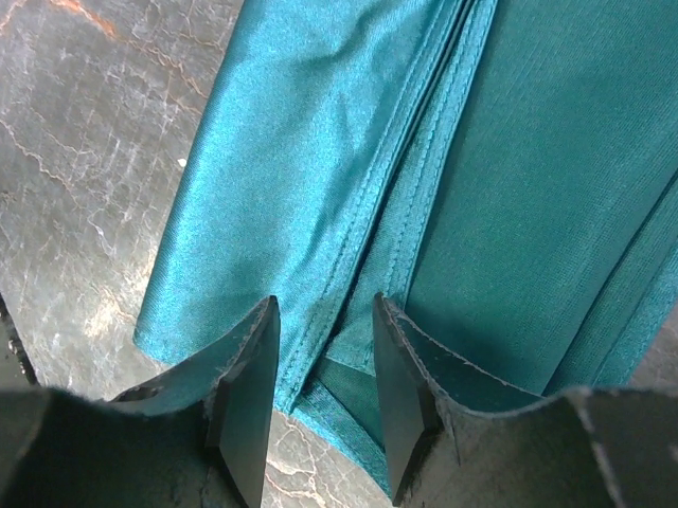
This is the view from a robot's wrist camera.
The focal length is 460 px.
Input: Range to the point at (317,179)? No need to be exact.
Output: approx. 6 inches
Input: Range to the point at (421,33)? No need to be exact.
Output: approx. 6 inches
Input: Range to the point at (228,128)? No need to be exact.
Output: approx. 7 inches
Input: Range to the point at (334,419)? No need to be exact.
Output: approx. 6 inches
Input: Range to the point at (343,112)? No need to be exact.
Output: approx. 6 inches
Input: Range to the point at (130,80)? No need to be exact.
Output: approx. 9 inches
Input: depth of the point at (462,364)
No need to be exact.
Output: approx. 4 inches
